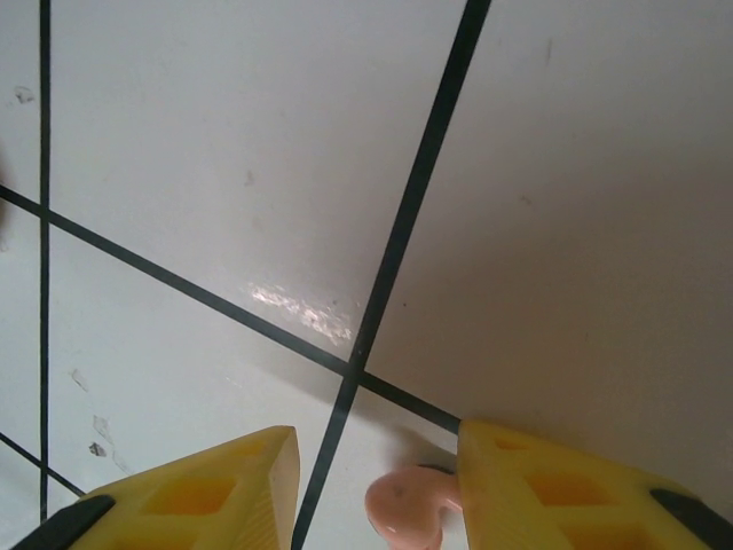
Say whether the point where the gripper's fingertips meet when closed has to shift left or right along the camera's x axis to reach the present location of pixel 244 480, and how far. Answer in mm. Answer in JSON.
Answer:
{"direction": "left", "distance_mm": 20}

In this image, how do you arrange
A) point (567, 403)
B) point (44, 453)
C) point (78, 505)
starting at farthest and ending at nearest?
point (44, 453)
point (567, 403)
point (78, 505)

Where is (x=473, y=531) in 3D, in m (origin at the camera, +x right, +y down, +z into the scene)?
(0.020, 0.046, 0.082)

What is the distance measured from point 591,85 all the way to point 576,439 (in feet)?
0.206

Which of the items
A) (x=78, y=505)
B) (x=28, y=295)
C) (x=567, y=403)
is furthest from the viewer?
(x=28, y=295)

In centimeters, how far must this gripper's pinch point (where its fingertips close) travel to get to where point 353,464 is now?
1.9

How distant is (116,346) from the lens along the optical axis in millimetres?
130

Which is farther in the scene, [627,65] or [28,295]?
[28,295]

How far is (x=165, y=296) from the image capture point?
117mm

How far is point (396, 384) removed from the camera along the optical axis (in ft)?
0.320

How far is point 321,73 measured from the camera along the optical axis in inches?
3.35

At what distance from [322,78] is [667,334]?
0.076 meters

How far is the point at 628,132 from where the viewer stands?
6.9 centimetres

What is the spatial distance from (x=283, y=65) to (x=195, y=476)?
0.075m

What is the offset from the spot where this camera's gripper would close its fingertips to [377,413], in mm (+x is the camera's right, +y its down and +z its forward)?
(0, -5, 8)

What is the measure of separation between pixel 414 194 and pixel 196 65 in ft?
0.179

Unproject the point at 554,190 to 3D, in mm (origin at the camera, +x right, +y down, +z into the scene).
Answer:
(31, -15, 75)

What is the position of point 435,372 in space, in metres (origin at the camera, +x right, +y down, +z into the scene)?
(0.014, 0.019, 0.093)

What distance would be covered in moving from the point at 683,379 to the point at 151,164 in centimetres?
11.8

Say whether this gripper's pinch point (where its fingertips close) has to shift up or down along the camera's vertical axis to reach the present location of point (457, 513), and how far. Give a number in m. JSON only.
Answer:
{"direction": "down", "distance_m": 0.018}

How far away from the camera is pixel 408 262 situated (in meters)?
0.089

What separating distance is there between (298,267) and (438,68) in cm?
4.8

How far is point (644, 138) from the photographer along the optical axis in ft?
0.224

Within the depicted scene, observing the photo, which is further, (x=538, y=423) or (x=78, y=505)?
(x=538, y=423)

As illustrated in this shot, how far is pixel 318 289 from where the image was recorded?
3.87 inches

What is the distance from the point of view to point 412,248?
88 mm

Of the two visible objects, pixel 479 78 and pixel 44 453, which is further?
pixel 44 453
